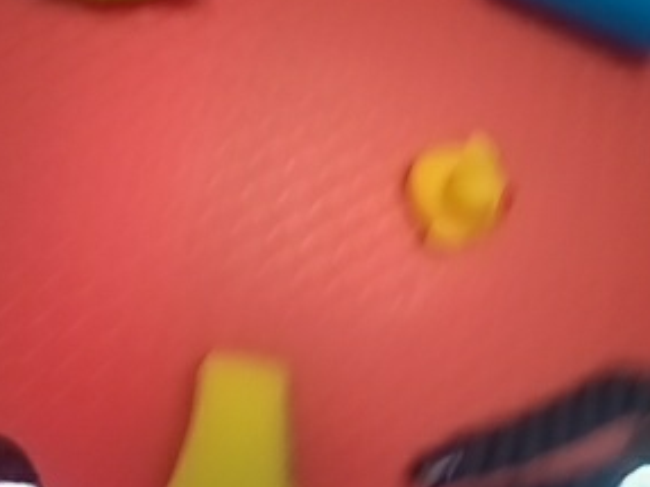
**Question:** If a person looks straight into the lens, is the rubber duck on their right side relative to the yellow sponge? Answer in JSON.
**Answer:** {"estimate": "no"}

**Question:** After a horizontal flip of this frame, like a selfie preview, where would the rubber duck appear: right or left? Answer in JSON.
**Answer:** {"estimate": "left"}

